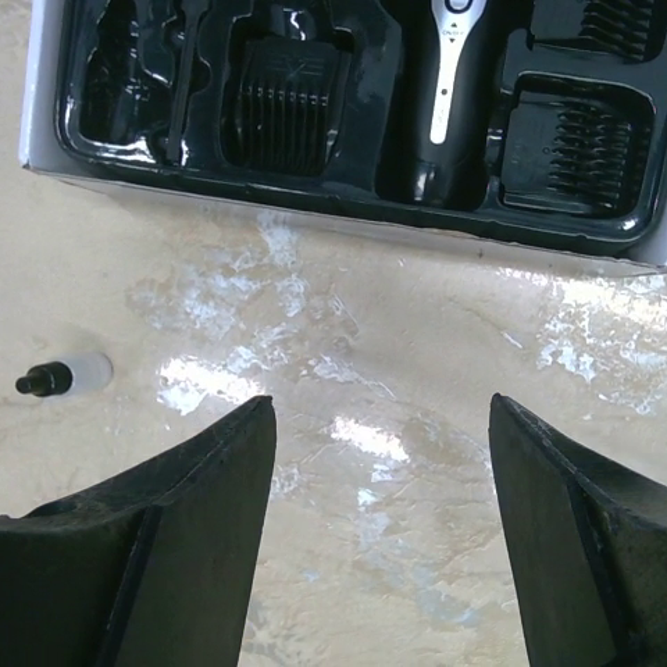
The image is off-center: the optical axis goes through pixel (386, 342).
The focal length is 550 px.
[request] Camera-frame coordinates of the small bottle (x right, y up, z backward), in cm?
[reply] [-15.2, -1.5, -27.6]
